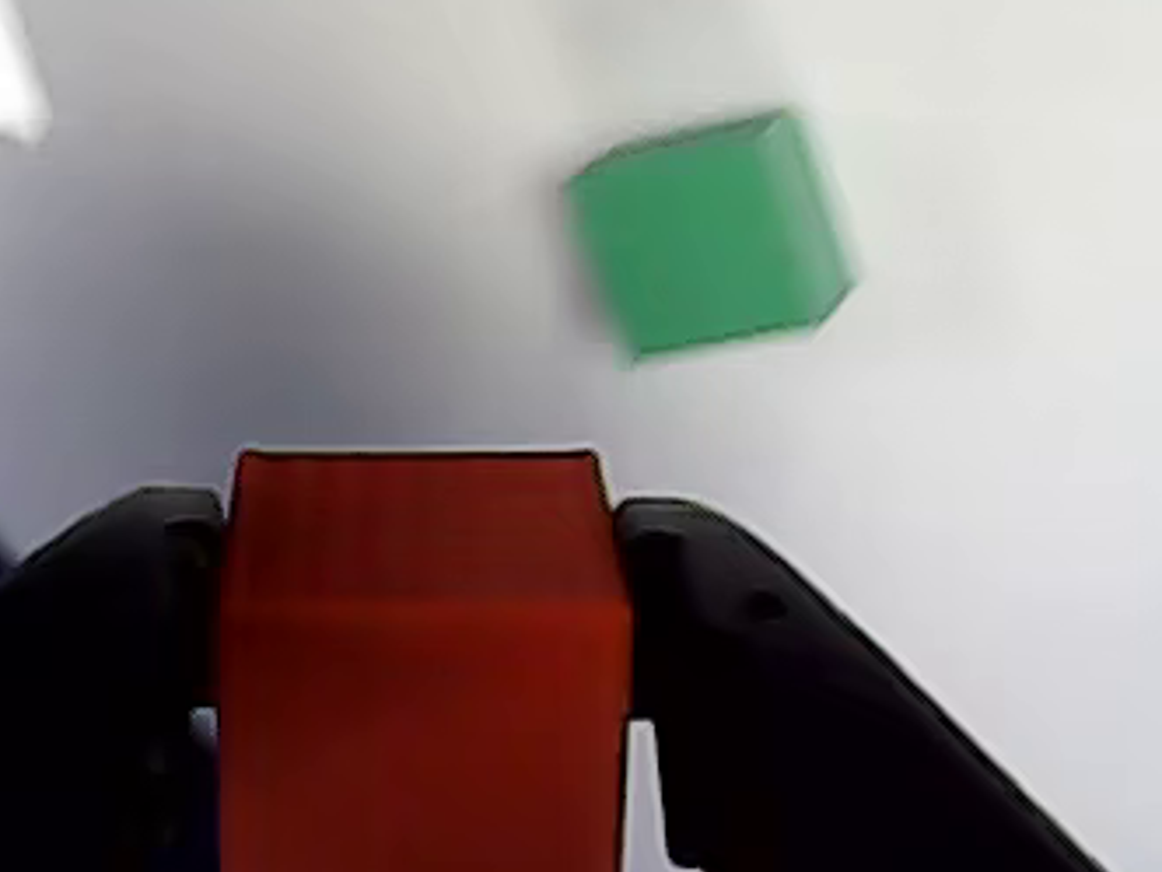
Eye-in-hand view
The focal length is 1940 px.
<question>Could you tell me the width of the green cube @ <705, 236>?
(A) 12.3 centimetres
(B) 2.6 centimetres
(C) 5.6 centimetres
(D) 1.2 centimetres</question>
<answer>(B)</answer>
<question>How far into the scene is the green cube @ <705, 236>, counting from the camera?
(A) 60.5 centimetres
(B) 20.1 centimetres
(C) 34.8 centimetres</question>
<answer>(B)</answer>
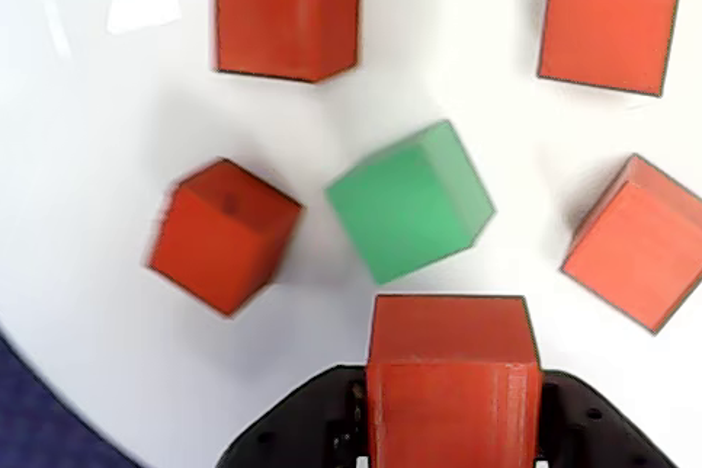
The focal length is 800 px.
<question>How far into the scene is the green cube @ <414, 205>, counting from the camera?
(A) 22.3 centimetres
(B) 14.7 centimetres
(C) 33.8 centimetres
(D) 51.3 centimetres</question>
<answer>(B)</answer>
